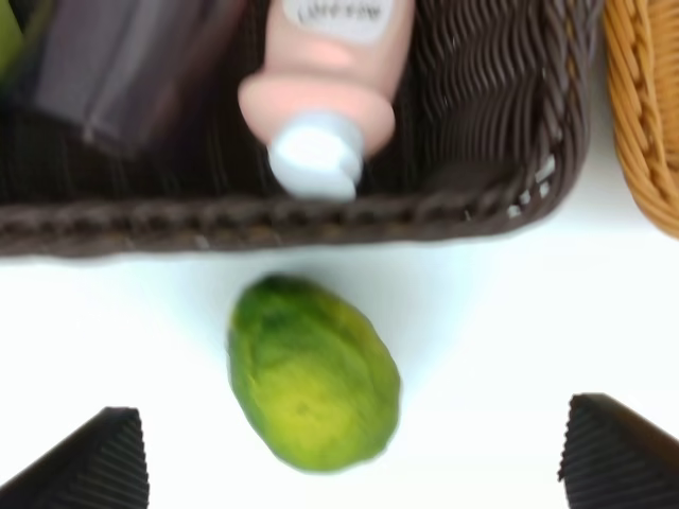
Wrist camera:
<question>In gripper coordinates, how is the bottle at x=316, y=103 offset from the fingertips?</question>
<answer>Left 0.011 meters, up 0.045 meters, forward 0.083 meters.</answer>
